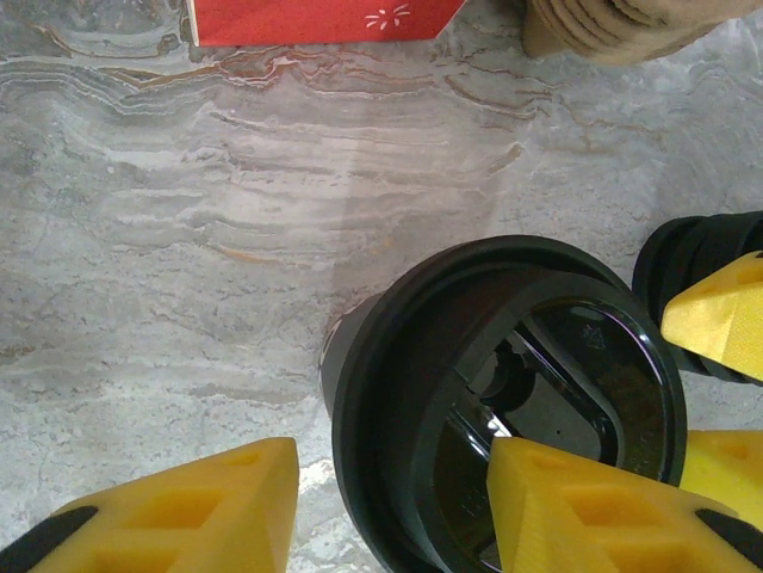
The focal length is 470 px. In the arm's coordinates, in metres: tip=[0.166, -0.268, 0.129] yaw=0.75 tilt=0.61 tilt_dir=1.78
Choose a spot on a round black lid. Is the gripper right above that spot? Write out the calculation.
Round black lid: pixel (513, 406)
Where the gripper would land: (393, 463)
Offset right in the image ≈ 0.024 m
Offset up in the image ≈ 0.010 m
Image right, in the arm's axes = (cos(yaw), sin(yaw)) = (cos(0.75), sin(0.75)) = (0.732, 0.682)
Image up, in the arm's axes = (-sin(yaw), cos(yaw)) = (-0.682, 0.732)
Move = offset right × image right + offset up × image up = 0.024 × (0.732, 0.682) + 0.010 × (-0.682, 0.732) = (0.011, 0.024) m
Goal = tip + move = (0.166, -0.268) + (0.011, 0.024) = (0.177, -0.244) m
Distance to move = √(0.011² + 0.024²) = 0.026 m
Lined up (within 0.02 m)? 0.026 ≥ 0.02, so no
